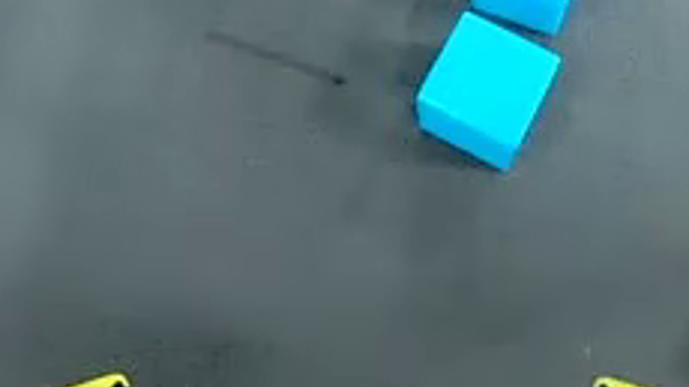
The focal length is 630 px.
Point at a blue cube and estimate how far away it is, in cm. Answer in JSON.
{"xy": [480, 100], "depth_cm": 16.5}
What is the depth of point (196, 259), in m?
0.194
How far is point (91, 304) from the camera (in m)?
0.194
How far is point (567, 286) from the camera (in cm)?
17.9
